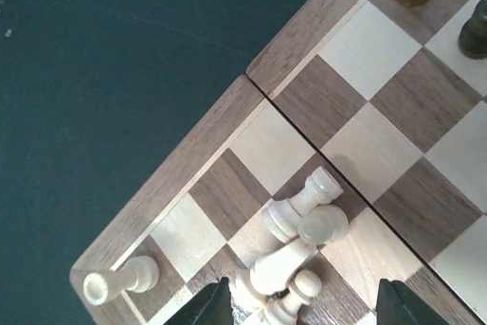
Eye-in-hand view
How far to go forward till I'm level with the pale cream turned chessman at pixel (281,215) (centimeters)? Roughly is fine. 5
